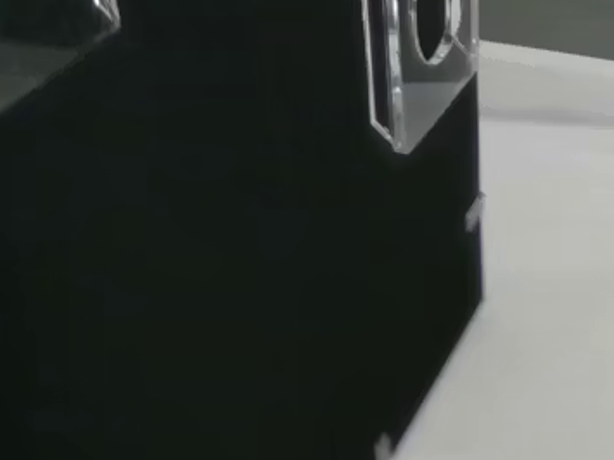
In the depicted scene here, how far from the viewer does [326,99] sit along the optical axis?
0.72 m

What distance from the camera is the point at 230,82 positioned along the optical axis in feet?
2.00

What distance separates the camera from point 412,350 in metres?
0.96

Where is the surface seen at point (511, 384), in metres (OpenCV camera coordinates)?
(0.200, 0.153, 1.041)

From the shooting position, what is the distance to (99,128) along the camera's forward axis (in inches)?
20.02

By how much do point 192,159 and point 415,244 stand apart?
38.1cm

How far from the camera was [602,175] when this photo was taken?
1366 millimetres

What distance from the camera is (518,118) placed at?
60.87 inches

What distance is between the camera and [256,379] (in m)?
0.70

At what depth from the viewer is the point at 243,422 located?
0.69 metres

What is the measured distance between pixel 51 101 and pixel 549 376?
700mm

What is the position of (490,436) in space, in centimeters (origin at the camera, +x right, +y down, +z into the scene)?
(17.0, 19.2, 98.0)

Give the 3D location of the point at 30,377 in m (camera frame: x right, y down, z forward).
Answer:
(-0.130, 0.069, 0.488)

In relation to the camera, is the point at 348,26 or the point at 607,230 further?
the point at 607,230

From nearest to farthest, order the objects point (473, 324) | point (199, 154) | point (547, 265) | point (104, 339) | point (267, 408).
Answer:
point (104, 339) < point (199, 154) < point (267, 408) < point (473, 324) < point (547, 265)

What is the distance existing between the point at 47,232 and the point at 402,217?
452 millimetres

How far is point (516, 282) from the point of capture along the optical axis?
118.5 cm

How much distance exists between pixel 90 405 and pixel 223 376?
5.37 inches

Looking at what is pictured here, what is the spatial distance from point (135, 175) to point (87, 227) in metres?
0.04

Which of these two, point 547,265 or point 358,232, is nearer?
point 358,232

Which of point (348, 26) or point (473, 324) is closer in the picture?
point (348, 26)

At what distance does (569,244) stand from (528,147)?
0.25 metres

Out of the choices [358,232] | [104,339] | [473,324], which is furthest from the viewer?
[473,324]
